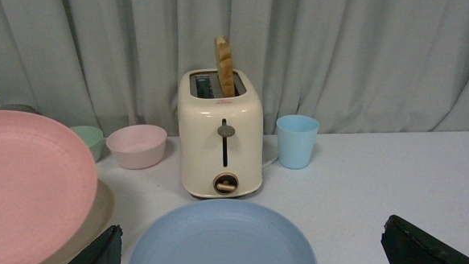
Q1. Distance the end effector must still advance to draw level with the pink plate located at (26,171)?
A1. Approximately 0.265 meters

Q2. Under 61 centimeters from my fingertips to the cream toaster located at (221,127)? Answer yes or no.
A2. Yes

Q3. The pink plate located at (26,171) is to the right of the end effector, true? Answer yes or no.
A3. No

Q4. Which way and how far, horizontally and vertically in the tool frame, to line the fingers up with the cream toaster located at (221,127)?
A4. Right by 0.002 meters / down by 0.119 meters

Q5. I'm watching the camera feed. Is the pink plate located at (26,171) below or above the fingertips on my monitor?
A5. Above

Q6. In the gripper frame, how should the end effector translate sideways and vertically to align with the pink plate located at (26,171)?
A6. Left by 0.248 meters / down by 0.151 meters

